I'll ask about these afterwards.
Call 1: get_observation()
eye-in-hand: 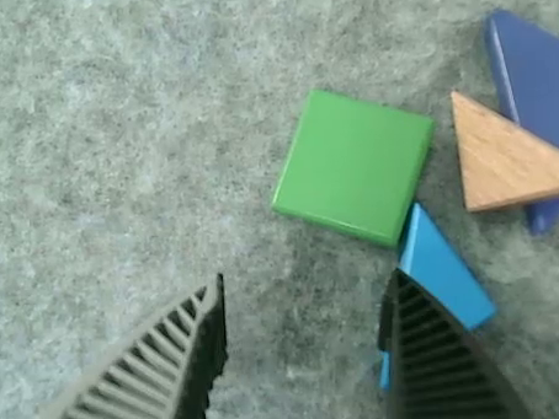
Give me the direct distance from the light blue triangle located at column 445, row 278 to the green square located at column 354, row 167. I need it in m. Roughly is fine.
0.03 meters
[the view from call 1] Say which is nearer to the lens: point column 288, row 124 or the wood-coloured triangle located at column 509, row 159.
the wood-coloured triangle located at column 509, row 159
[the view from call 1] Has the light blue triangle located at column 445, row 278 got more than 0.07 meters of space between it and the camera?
yes
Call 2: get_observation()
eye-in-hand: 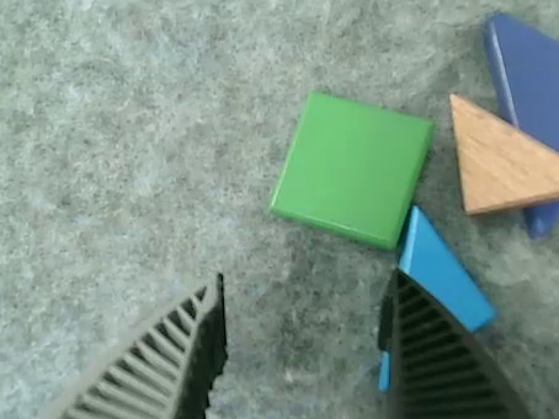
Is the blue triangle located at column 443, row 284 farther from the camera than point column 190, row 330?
yes
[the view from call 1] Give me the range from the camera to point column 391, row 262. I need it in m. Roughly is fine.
0.14 meters
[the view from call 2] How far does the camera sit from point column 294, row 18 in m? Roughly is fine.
0.16 meters
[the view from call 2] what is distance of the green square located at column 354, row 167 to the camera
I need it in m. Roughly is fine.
0.14 meters
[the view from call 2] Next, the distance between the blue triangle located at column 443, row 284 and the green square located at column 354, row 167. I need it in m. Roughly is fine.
0.03 meters
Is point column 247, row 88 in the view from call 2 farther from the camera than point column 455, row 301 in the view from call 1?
yes
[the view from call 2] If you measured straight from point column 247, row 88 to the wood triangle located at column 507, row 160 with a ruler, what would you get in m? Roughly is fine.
0.07 meters
